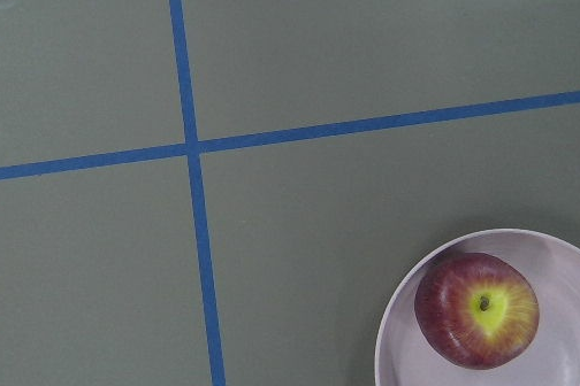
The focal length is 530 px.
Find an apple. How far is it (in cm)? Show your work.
Location: (477, 308)
Edge pixels: (436, 350), (515, 270)
Size in the image = sqrt((515 - 436)^2 + (350 - 270)^2) = 112 px
Physical size ≈ 7.5 cm
Distance from the camera = focal length * physical size / size in the image = 530 * 7.5 / 112 = 35.5 cm
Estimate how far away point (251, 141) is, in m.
0.436
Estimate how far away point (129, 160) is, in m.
0.434
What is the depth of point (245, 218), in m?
0.427
